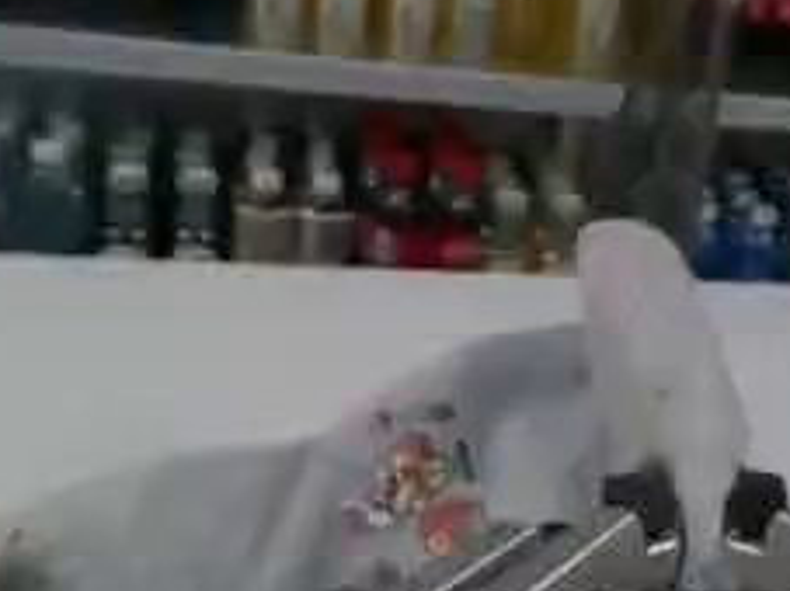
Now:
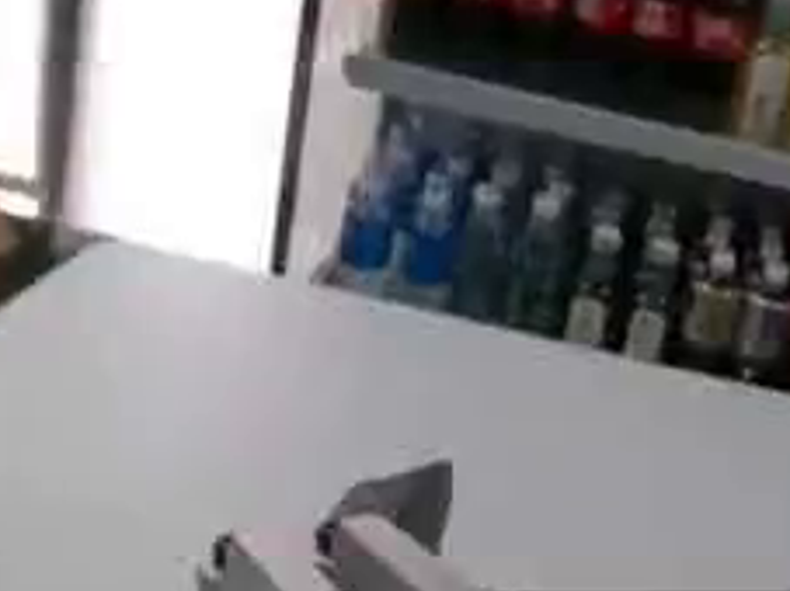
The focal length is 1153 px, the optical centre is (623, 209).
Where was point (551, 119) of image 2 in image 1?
[32, 51]
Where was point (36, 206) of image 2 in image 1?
out of view
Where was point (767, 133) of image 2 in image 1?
[286, 37]
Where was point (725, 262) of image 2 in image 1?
[270, 181]
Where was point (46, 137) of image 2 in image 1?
out of view
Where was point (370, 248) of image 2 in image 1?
out of view
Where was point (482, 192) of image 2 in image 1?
out of view
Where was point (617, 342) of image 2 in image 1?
hidden
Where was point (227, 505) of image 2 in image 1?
out of view
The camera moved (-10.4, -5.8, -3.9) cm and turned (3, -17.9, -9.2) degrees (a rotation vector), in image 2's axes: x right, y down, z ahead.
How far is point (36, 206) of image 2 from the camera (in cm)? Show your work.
Same point in image 1: out of view, so can't triangulate
Depth by eye ≈ 219.4 cm
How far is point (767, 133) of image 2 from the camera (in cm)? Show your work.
Same point in image 1: (286, 37)
Lens distortion: small
With the camera's turn undone = (286, 37) rotated by (-3, 17.9, 9.2) degrees = (680, 83)
Parallax in x = 680 − 767 = -87 px
Pixels from centre = 680 − 623 = 57 px
Depth = (focal length × move right − pixels from centre × move ahead) ÷ parallax = (1153 × (-10.4) − 57 × (-3.9)) ÷ (-87) = (-11991.2 − (-222.3)) ÷ (-87) = -11768.9 ÷ (-87) = 135.3 cm
